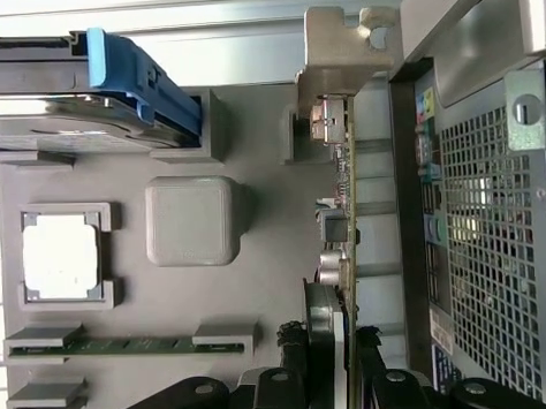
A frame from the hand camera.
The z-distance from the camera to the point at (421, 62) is 23.1 centimetres.
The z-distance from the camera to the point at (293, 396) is 9.8 centimetres.
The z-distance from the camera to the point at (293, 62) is 28.8 centimetres.
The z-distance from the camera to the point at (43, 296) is 28.0 centimetres.
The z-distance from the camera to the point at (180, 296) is 29.1 centimetres.
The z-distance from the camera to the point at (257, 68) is 29.0 centimetres.
